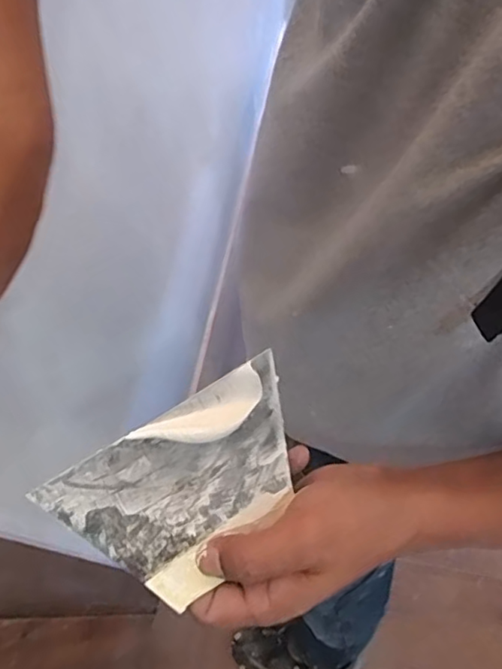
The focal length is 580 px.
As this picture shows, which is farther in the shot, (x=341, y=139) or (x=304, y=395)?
(x=304, y=395)

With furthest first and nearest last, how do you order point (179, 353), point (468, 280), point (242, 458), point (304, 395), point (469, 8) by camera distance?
point (179, 353) → point (304, 395) → point (242, 458) → point (468, 280) → point (469, 8)

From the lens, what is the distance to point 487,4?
22.2 cm

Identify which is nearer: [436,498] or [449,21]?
[449,21]

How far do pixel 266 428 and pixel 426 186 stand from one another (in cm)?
15.4

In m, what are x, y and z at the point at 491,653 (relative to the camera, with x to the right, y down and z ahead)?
(0.672, 0.890, 1.612)

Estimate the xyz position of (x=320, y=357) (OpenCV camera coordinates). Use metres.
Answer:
(0.051, 0.017, 0.428)

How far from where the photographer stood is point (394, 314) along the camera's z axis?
35.0cm

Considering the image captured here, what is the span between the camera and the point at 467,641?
64.52 inches

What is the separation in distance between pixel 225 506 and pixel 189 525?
0.022 m

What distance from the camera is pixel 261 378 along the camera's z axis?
32.6 cm

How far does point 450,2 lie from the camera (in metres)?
0.229

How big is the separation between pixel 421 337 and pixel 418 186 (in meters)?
0.104

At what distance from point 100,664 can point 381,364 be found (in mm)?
793

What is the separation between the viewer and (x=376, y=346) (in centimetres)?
37.7

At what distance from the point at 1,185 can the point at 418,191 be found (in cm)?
23.4

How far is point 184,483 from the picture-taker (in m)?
0.316

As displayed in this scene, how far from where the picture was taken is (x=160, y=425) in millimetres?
310

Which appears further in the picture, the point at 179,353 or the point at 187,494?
the point at 179,353

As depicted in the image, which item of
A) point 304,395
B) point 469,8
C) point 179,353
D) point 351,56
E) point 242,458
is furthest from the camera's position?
point 179,353

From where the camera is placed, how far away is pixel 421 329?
1.099ft

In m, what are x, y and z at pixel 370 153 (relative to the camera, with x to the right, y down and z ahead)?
(0.064, -0.097, 0.310)

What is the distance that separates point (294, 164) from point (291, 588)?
238 mm
